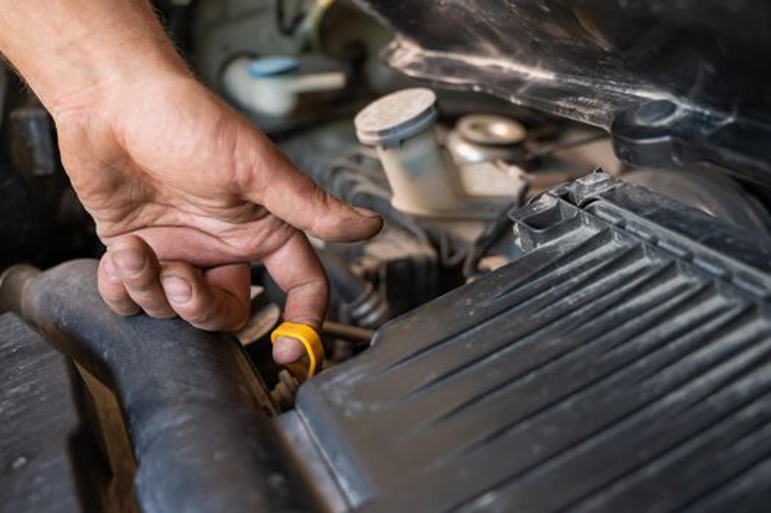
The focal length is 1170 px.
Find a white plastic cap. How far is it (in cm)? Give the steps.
Position in the image: (396, 117)
Opposite edges: (356, 134), (436, 100)
Span in pixels = √((436 - 356)² + (134 - 100)²) = 87 px
Physical span ≈ 5.3 cm
Depth = focal length · physical span / span in pixels = 1170 · 5.3 / 87 = 71.3 cm
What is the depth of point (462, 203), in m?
0.788
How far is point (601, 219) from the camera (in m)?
0.529
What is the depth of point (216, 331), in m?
0.581
